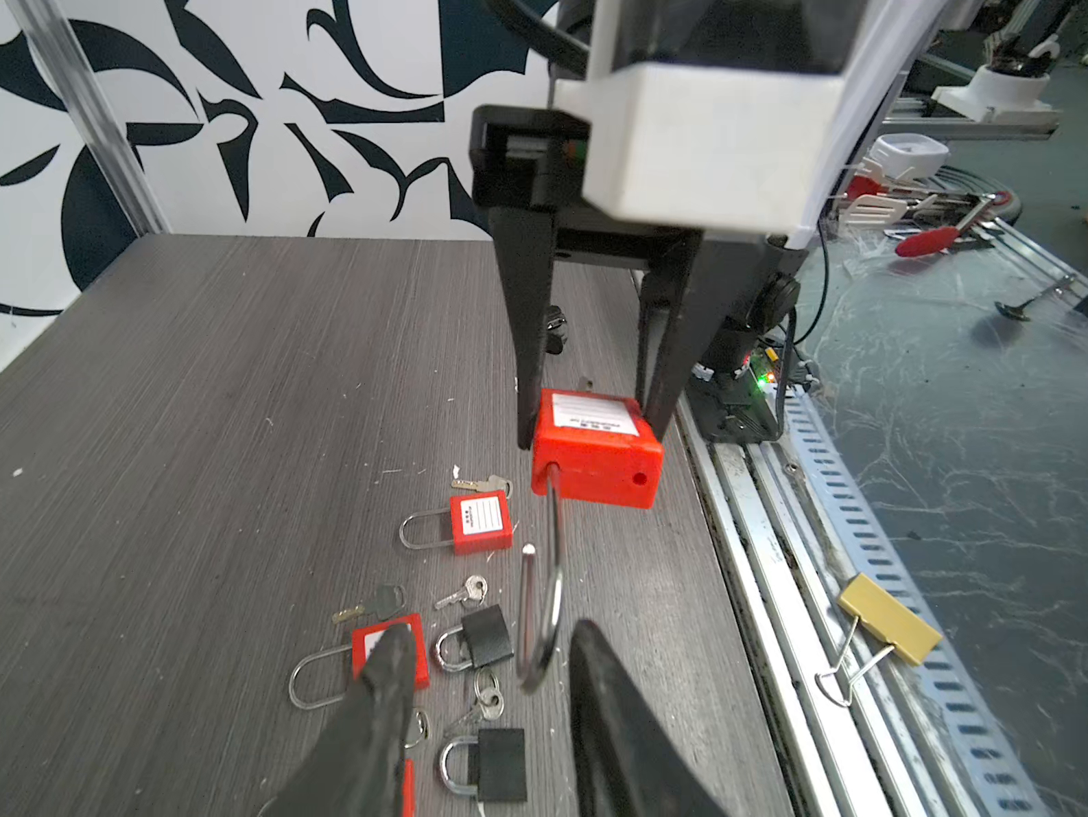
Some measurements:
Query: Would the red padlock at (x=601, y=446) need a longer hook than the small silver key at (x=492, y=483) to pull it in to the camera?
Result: no
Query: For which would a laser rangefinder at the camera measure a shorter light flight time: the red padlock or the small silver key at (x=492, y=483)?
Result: the red padlock
